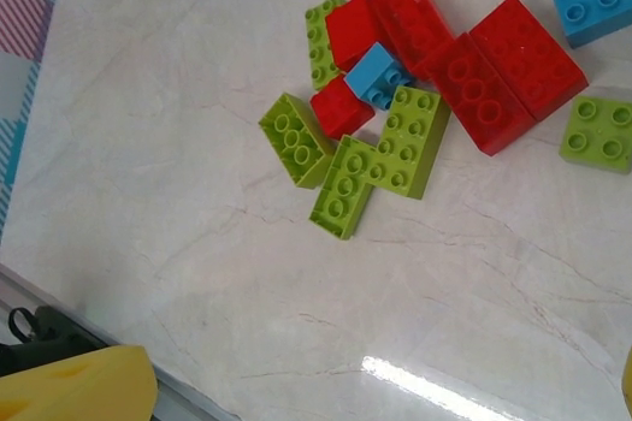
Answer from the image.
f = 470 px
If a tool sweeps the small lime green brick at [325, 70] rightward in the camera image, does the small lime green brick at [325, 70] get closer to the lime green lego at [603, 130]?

Yes

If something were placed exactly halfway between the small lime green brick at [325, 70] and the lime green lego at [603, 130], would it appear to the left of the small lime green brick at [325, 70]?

No

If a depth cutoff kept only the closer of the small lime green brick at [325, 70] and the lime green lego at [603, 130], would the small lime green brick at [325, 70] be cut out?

Yes

